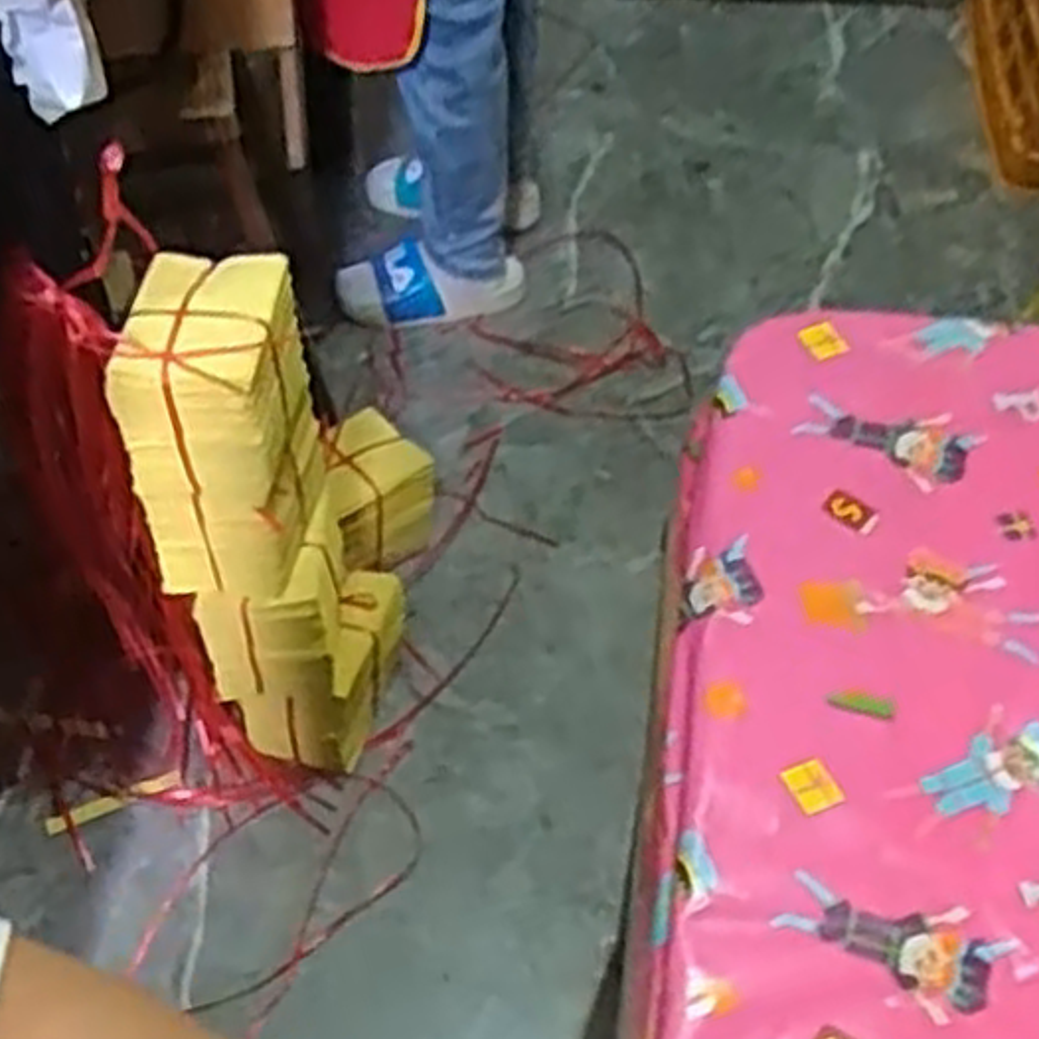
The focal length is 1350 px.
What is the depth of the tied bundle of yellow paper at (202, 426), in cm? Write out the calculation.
Opposite edges: (183, 254), (252, 598)
Physical span ≈ 30.8 cm
Span in pixels = √((252 − 183)² + (598 − 254)²) = 351 px
Distance = focal length × physical span / span in pixels = 1350 × 30.8 / 351 = 118.5 cm
